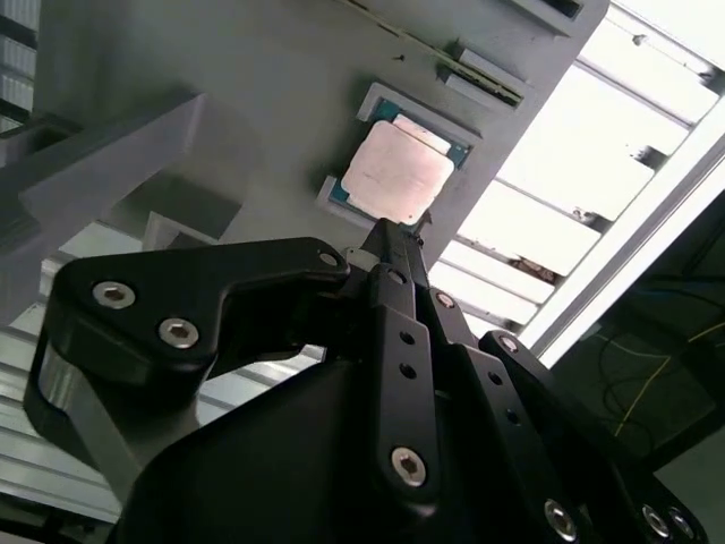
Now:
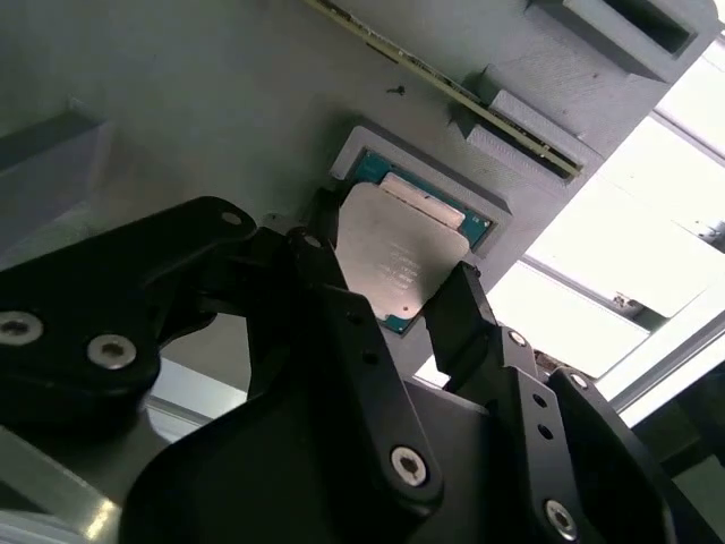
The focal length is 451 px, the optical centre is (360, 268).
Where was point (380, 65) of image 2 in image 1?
[387, 41]
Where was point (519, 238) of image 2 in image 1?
[491, 159]
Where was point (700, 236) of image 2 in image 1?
[631, 156]
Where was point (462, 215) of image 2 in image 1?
[449, 145]
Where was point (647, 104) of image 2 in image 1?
[570, 55]
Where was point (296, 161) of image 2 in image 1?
[332, 112]
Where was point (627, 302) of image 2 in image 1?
[583, 214]
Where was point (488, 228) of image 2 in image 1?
[468, 152]
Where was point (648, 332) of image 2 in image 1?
[599, 235]
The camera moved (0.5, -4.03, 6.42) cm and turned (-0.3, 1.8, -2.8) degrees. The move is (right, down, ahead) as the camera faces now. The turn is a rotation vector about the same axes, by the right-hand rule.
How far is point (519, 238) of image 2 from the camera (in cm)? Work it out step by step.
Same point in image 1: (491, 159)
Lens distortion: small
Without the rotation = (491, 159) rotated by (0.3, -1.8, 2.8) degrees = (481, 164)
Parallax in y = 164 − 238 = -74 px
Pixels from centre = 164 − 268 = -104 px
Depth = (focal length × move down − pixels from centre × move ahead) ÷ parallax = (451 × (-4.03) − (-104) × 6.42) ÷ (-74) = (-1817.53 − (-667.68)) ÷ (-74) = -1149.85 ÷ (-74) = 15.5 cm
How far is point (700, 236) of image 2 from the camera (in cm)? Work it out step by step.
Same point in image 1: (631, 156)
Lens distortion: small
Without the rotation = (631, 156) rotated by (0.3, -1.8, 2.8) degrees = (617, 168)
Parallax in x = 617 − 700 = -83 px
Pixels from centre = 617 − 360 = 257 px
Depth = (focal length × move right − pixels from centre × move ahead) ÷ parallax = (451 × 0.5 − 257 × 6.42) ÷ (-83) = (225.5 − 1649.94) ÷ (-83) = -1424.44 ÷ (-83) = 17.2 cm
